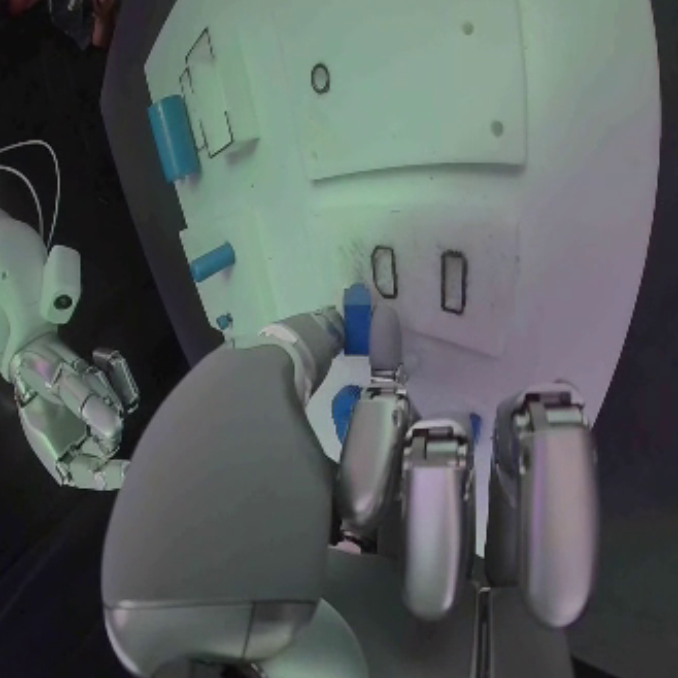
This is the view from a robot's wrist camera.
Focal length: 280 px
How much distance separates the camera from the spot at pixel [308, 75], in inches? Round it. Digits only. 5
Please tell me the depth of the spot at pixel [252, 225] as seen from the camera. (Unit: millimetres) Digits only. 212
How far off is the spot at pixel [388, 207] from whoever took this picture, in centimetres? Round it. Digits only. 14
